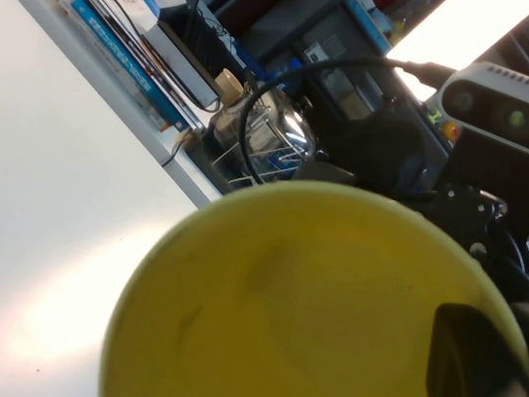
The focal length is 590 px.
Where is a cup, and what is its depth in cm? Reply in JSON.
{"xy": [280, 321], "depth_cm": 16.4}
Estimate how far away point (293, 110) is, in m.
1.06
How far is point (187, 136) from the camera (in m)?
0.99
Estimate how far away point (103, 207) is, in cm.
70.7
